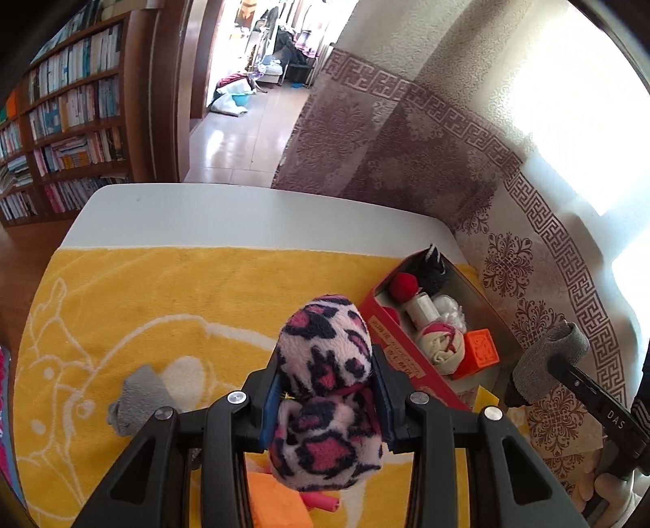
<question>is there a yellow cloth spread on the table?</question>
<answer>yes, a yellow cloth is lying on the table.</answer>
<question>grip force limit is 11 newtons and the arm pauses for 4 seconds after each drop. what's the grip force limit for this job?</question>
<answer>the grip force limit is 11 newtons.</answer>
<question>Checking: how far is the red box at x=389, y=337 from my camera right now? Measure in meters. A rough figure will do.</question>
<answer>0.27</answer>
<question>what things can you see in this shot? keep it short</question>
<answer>spotted fuzzy bundle, gripper, yellow cloth, red box of small items, curtain, bookshelf</answer>
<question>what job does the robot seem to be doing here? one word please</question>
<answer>tidying</answer>
